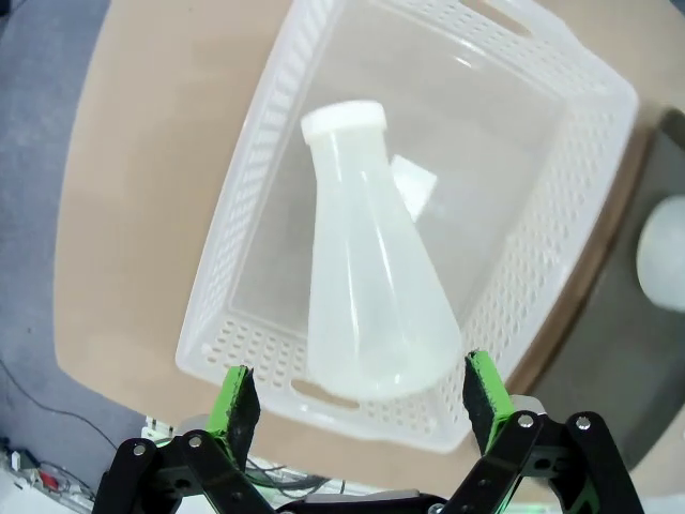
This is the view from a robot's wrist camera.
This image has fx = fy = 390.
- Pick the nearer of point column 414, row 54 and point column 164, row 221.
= point column 414, row 54
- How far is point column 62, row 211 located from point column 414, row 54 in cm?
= 31.5
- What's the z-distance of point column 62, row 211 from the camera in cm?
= 27.6
